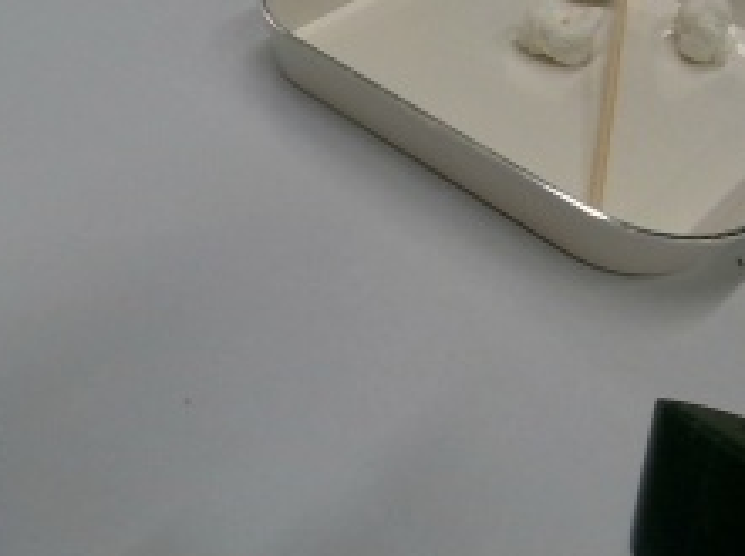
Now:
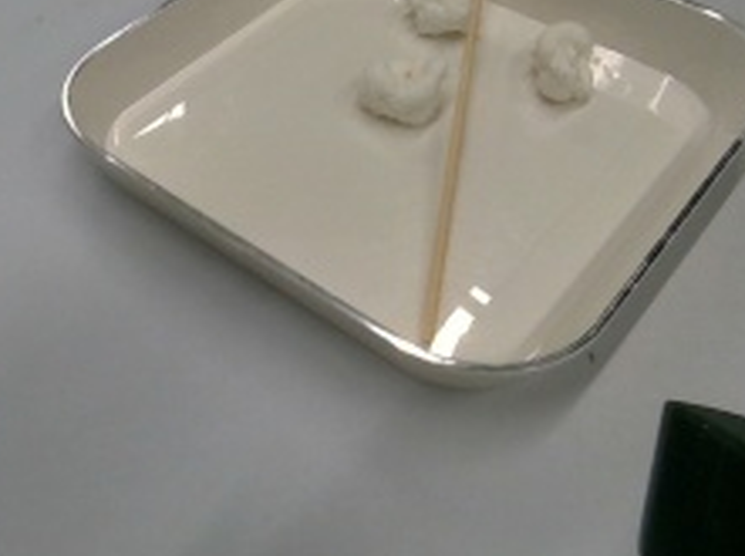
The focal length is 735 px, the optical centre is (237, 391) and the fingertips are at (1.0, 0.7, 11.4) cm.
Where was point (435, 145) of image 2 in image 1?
[587, 83]
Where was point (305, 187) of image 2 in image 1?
[472, 100]
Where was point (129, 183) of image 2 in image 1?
[316, 76]
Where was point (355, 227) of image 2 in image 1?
[520, 135]
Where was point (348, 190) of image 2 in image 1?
[512, 107]
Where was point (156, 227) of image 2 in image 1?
[333, 123]
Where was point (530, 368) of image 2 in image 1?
[703, 241]
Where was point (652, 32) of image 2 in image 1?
out of view
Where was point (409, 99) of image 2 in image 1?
[570, 37]
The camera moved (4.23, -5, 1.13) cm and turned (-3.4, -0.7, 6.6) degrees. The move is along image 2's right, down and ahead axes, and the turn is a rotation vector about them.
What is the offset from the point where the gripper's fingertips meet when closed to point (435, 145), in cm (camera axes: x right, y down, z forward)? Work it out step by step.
Match in image 1: (587, 83)
Lens distortion: small
Corrected for the turn = (587, 83) rotated by (3.4, 0.7, -6.6) degrees = (567, -12)
Shift in y = -12 − 145 = -157 px
Pixels from centre = -12 − 391 = -403 px
Depth = (focal length × move down − pixels from centre × move ahead) ÷ shift = (735 × (-5) − (-403) × 1.13) ÷ (-157) = (-3675 − (-455.39)) ÷ (-157) = -3219.61 ÷ (-157) = 20.5 cm
Right of the camera = (x − centre x) × depth ÷ focal length = (435 − 237) × 20.5 ÷ 735 = 5.5 cm
Down from the camera = (y − centre y) × depth ÷ focal length = (145 − 391) × 20.5 ÷ 735 = -6.9 cm
Offset = (right, down, depth) − fingertips = (5.5, -6.9, 20.5) − (1.0, 0.7, 11.4) = (4.5, -7.6, 9.1) cm
Between the fingers? no
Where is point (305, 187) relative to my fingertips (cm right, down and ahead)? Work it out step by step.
Match in image 1: (472, 100)
Lens distortion: small
Corrected for the turn = (472, 100) rotated by (3.4, 0.7, -6.6) degrees = (450, 20)
Shift in y = 20 − 187 = -167 px
Pixels from centre = 20 − 391 = -371 px
Depth = (focal length × move down − pixels from centre × move ahead) ÷ shift = (735 × (-5) − (-371) × 1.13) ÷ (-167) = (-3675 − (-419.23)) ÷ (-167) = -3255.77 ÷ (-167) = 19.5 cm
Right of the camera = (x − centre x) × depth ÷ focal length = (305 − 237) × 19.5 ÷ 735 = 1.8 cm
Down from the camera = (y − centre y) × depth ÷ focal length = (187 − 391) × 19.5 ÷ 735 = -5.4 cm
Offset = (right, down, depth) − fingertips = (1.8, -5.4, 19.5) − (1.0, 0.7, 11.4) = (0.8, -6.1, 8.1) cm
Between the fingers? no
